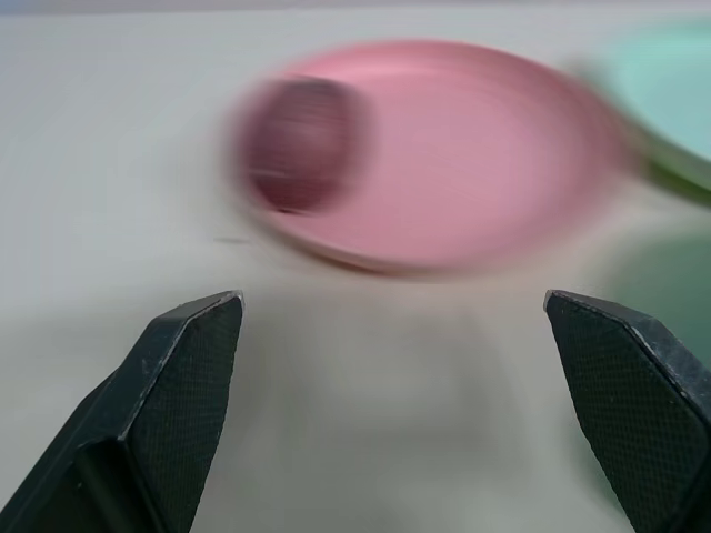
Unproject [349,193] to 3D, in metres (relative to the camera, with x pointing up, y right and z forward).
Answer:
(0.036, -0.003, 0.216)

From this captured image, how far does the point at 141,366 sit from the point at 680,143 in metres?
0.240

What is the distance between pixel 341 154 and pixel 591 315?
140mm

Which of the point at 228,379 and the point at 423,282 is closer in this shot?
the point at 228,379

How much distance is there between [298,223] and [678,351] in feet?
0.503

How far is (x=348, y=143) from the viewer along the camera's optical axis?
20.1 cm

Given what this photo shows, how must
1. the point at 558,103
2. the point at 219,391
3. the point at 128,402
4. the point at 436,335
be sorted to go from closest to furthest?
the point at 128,402, the point at 219,391, the point at 436,335, the point at 558,103

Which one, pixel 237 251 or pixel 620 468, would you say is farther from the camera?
pixel 237 251

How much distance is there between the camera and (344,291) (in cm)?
17.8

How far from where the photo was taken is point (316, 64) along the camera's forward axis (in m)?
0.270

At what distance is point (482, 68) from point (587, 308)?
0.236 metres

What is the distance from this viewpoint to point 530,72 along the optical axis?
0.259 metres

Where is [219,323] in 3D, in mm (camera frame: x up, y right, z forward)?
(-11, -27, 87)

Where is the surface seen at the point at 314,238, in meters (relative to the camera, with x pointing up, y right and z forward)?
(0.012, -0.017, 0.185)

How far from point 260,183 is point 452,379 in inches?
4.53

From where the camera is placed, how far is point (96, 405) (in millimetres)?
61

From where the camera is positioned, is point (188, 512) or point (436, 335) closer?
point (188, 512)

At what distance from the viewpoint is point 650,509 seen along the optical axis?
0.222ft

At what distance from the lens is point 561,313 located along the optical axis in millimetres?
96

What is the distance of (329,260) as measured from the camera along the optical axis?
0.191 meters

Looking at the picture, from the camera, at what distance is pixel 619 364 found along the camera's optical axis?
7.5 cm

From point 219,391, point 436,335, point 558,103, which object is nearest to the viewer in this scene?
point 219,391
